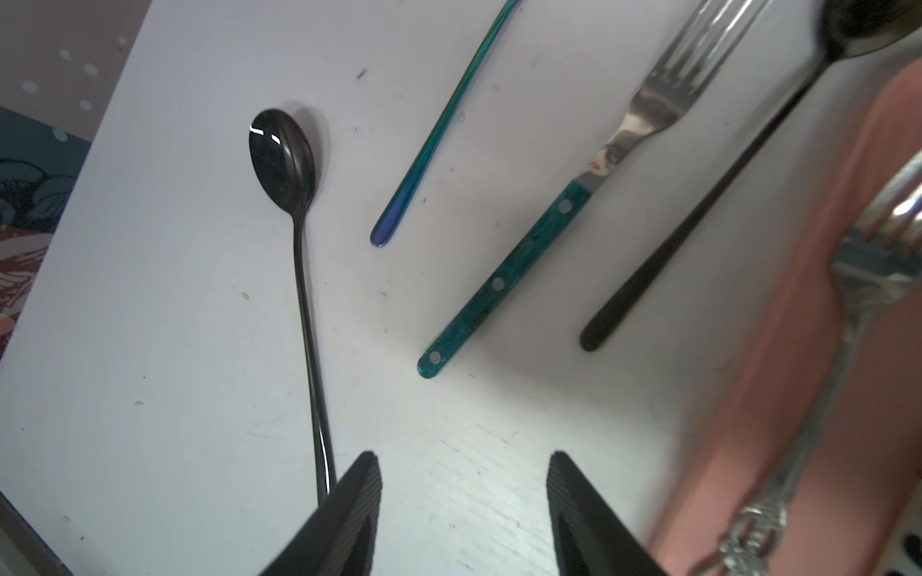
Which half of the photo would a careless crop have to discard to lose the part of the pink tray seen at (843, 519), right or left? Answer in JSON. -> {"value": "right"}
To place a cup beside the black spoon seen at (280, 149) on the side away from the silver fork seen at (709, 37), should it go left or right of the black spoon seen at (280, 149) in the image? Answer in JSON. -> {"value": "left"}
Hit the silver fork seen at (709, 37) sideways toward the farthest side edge of the frame. Which way is that, left or right? Answer in JSON. -> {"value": "left"}
To retreat from the pink tray seen at (843, 519), should a gripper at the image's centre head left or right in the picture? Answer in JSON. -> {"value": "left"}
